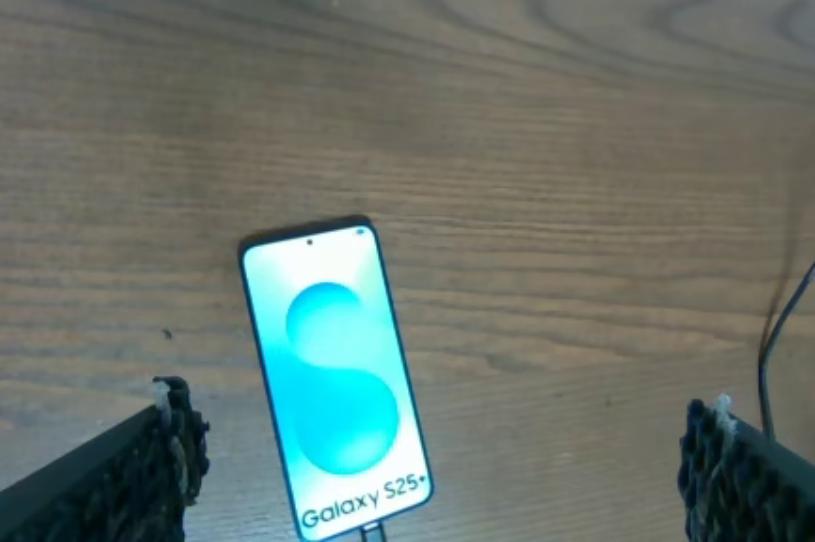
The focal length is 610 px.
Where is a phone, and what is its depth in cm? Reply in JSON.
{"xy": [334, 381], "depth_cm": 32.1}
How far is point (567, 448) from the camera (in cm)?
37.7
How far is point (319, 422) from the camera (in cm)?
31.6
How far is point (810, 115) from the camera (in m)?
0.507
